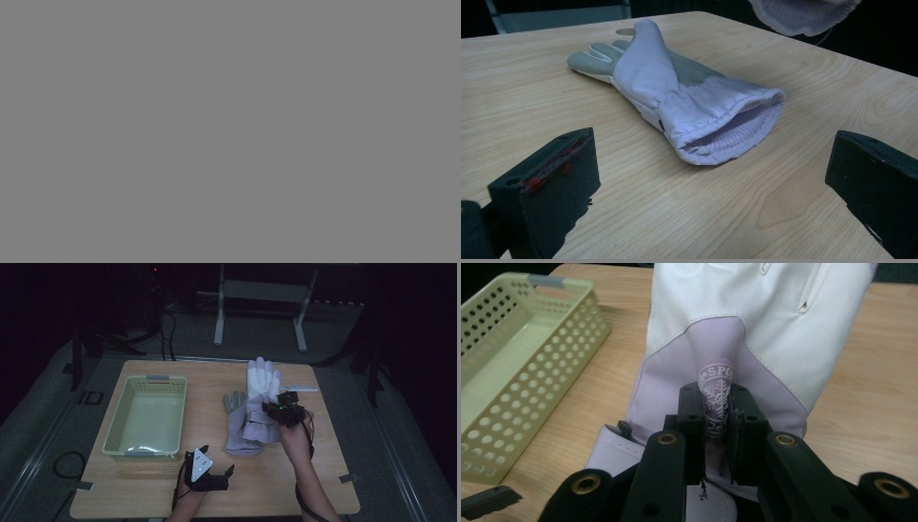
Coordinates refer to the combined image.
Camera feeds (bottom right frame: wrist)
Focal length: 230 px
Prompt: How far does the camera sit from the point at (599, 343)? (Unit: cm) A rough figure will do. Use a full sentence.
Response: The point at (599, 343) has a depth from the camera of 37 centimeters.

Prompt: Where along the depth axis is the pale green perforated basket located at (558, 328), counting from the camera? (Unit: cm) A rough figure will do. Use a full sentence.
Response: The pale green perforated basket located at (558, 328) lies at roughly 29 centimeters from the camera.

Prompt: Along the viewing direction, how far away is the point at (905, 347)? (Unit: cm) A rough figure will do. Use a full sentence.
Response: By my estimate, the point at (905, 347) is 28 centimeters from the camera.

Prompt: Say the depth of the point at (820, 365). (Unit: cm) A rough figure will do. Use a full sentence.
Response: Looking through the camera, the point at (820, 365) is about 11 centimeters away.

